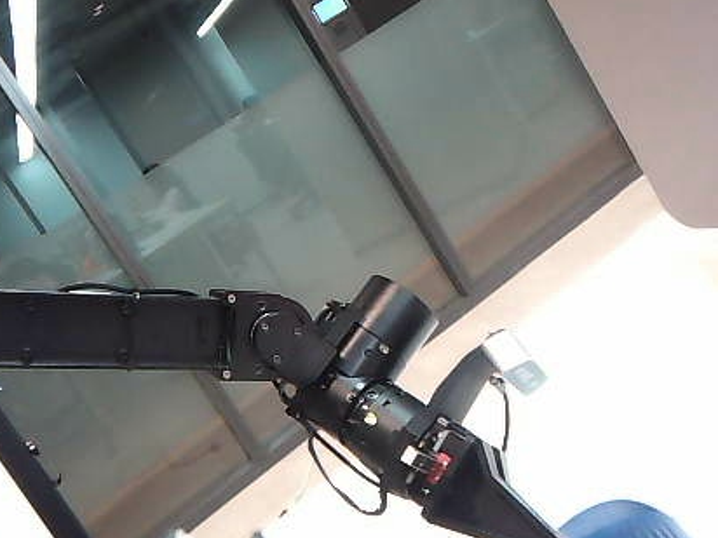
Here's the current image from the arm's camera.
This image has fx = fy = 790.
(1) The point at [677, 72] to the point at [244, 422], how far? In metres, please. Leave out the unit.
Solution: 2.351
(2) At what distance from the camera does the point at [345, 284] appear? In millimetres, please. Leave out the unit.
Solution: 3138
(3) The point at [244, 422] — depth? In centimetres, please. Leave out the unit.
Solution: 289.2
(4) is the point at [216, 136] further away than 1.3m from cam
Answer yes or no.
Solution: yes
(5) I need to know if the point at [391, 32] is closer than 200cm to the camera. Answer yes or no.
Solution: no
